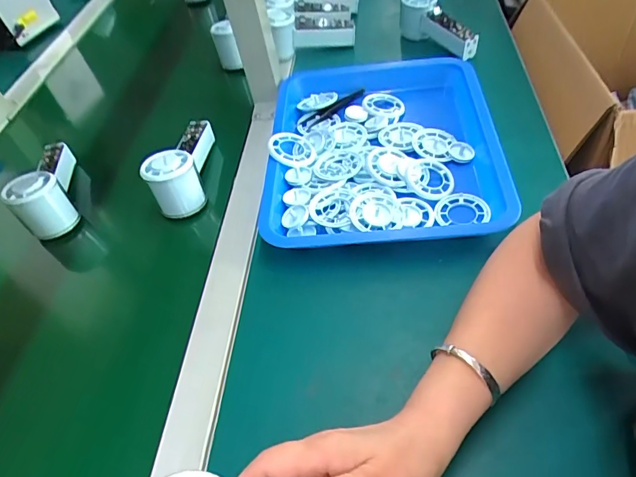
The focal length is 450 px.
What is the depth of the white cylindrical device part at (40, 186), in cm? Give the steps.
Opposite edges: (15, 216), (75, 157)
True size ≈ 10.4 cm
Size in the image = √((75 - 15)² + (216 - 157)²) = 84 px
Depth = focal length × true size / size in the image = 450 × 10.4 / 84 = 55.7 cm
